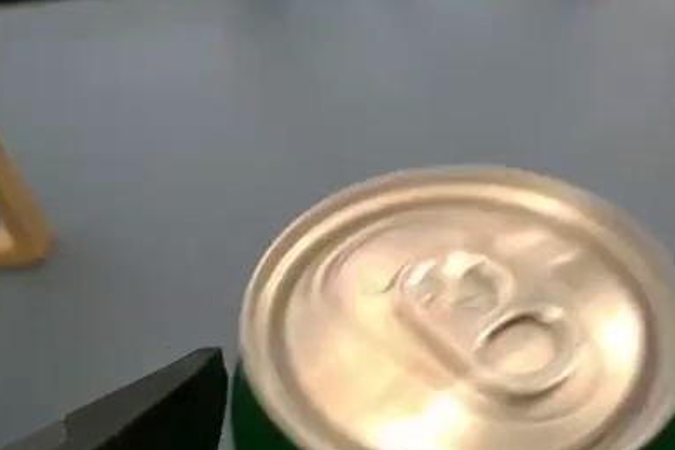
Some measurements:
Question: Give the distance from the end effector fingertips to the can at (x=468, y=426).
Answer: 3.8 cm

